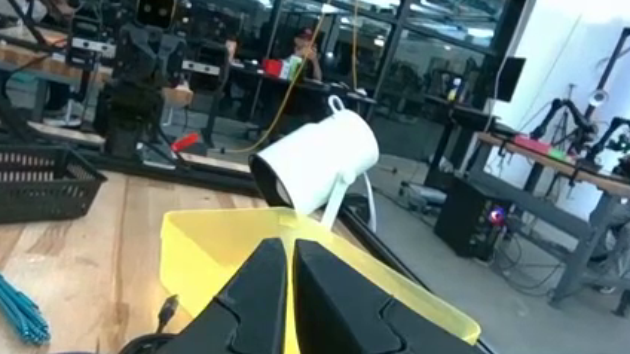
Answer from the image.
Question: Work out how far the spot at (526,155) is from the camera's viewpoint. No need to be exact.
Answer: 3.5 m

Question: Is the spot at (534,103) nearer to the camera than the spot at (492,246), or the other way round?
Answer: The spot at (492,246)

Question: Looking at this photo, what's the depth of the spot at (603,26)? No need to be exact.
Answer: 4.8 m

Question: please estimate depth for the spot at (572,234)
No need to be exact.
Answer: 3.3 m

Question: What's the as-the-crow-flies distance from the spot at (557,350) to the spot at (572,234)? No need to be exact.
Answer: 1.0 m

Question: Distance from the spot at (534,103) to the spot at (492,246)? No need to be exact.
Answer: 2.0 m

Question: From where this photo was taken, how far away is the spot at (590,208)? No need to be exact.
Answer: 3.4 m

